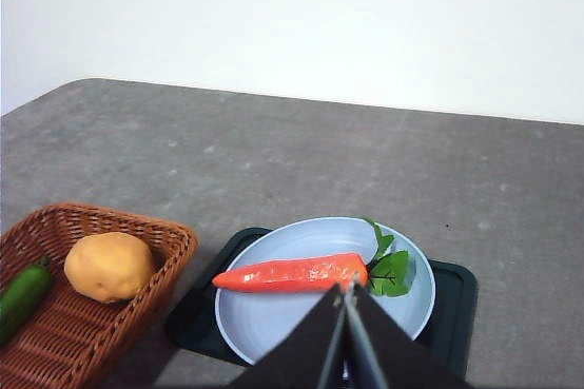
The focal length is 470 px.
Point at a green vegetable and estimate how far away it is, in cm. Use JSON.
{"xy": [24, 292], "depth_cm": 43.2}
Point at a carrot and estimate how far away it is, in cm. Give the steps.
Pixel: (303, 274)
Endpoints: (213, 284), (366, 268)
Size in pixels = √((366 - 213)² + (284 - 268)²) = 154 px
Actual size ≈ 13.8 cm
Distance = focal length · actual size / size in pixels = 470 · 13.8 / 154 = 42.1 cm
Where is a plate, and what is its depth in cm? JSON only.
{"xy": [254, 321], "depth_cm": 43.1}
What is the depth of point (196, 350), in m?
0.417
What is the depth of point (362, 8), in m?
0.728
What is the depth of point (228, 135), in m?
0.745
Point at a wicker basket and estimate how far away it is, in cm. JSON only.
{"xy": [76, 336], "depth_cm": 42.4}
